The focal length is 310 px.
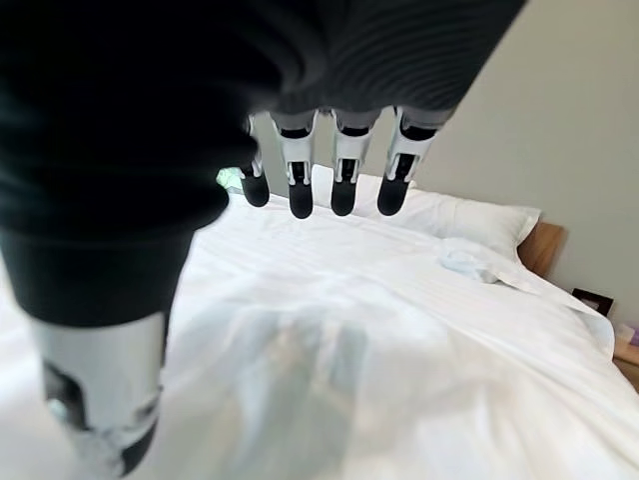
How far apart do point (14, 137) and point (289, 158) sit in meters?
0.131

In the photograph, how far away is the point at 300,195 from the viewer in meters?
0.207

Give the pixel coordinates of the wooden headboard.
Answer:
(543, 249)

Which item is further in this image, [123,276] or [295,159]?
[295,159]

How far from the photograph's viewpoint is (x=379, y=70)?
0.075m

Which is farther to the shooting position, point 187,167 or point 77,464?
point 77,464

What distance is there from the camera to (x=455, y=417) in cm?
19.7

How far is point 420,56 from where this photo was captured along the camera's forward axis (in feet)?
0.232

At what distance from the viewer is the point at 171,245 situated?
0.087 m

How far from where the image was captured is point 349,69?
2.94 inches

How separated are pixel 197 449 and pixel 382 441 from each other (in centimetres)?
9.3

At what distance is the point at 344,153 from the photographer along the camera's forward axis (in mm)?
183

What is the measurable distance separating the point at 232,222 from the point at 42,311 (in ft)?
2.409

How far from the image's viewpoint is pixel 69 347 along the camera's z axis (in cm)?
7.8

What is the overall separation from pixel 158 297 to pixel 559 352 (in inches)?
15.73

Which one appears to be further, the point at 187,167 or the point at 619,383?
the point at 619,383

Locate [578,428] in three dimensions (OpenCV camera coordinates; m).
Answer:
(0.183, 0.115, 0.211)

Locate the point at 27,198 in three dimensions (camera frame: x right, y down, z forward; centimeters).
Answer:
(-6.2, -1.3, 7.0)
